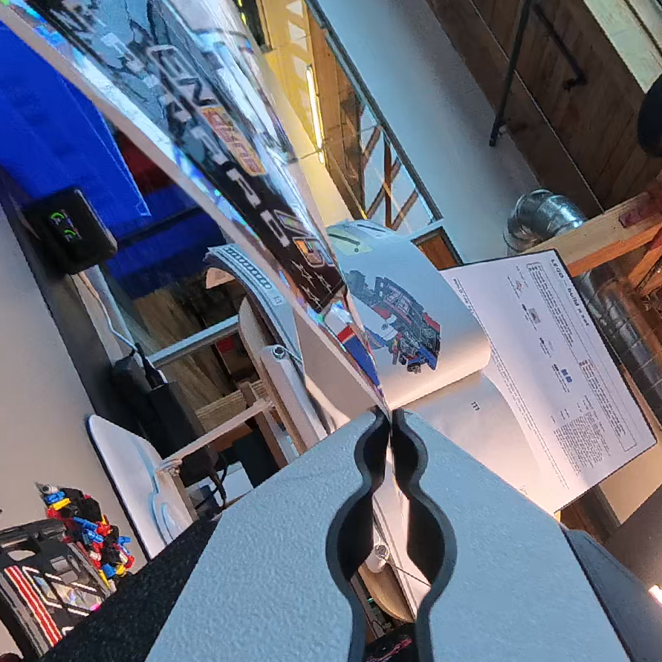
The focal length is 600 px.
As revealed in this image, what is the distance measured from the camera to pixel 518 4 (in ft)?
15.06

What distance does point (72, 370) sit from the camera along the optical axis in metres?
0.54

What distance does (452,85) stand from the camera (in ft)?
16.55

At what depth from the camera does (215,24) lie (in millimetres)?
146

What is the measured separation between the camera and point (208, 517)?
0.69 m

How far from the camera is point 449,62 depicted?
16.827 feet

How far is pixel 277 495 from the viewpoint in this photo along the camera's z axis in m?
0.10
